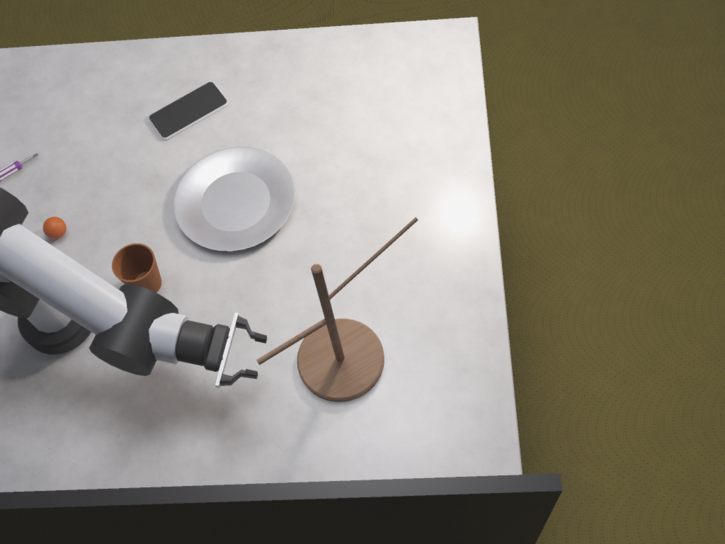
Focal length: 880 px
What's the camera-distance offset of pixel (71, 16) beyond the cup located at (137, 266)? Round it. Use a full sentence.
The offset in depth of pixel (71, 16) relative to the cup located at (137, 266) is 1.5 m.
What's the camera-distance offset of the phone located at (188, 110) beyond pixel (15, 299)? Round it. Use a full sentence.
The offset in depth of the phone located at (188, 110) relative to pixel (15, 299) is 0.4 m.
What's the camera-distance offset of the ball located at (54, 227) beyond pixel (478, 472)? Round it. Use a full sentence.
The offset in depth of the ball located at (54, 227) relative to pixel (478, 472) is 0.2 m.
